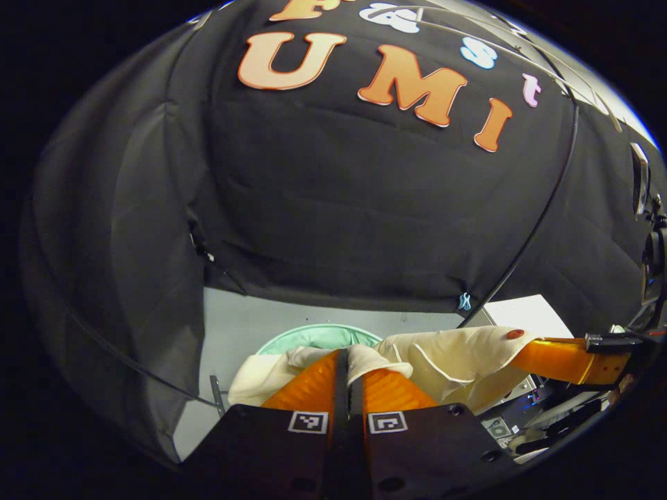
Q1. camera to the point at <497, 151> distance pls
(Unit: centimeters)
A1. 57cm.

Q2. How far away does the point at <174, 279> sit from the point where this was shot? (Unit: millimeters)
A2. 729mm.

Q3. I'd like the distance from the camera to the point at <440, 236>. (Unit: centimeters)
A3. 81cm.

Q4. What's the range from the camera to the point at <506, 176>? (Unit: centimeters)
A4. 62cm.

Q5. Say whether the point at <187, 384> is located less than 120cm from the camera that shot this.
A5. Yes.

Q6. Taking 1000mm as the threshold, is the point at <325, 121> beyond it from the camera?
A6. No.

